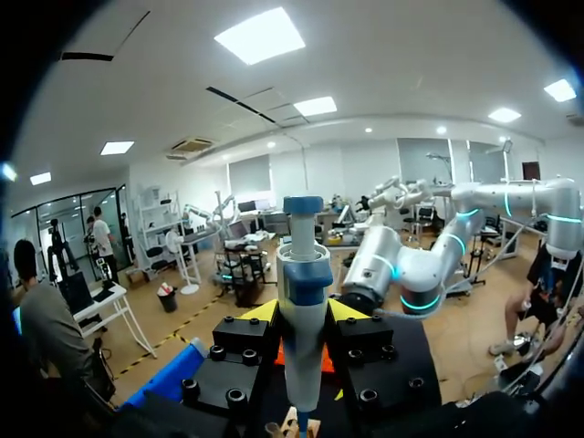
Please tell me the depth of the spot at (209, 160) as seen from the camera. It's about 481.6 cm away.
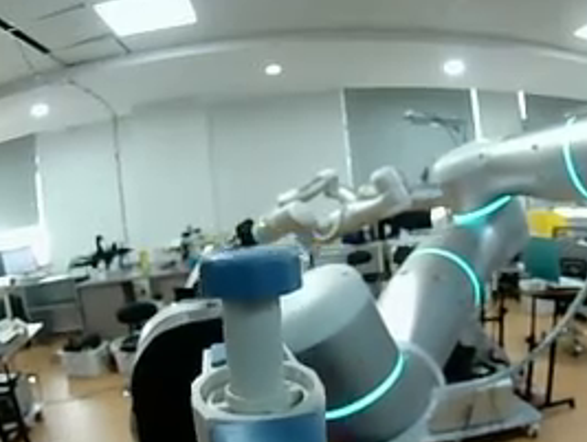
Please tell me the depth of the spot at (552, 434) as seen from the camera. It's about 191.5 cm away.
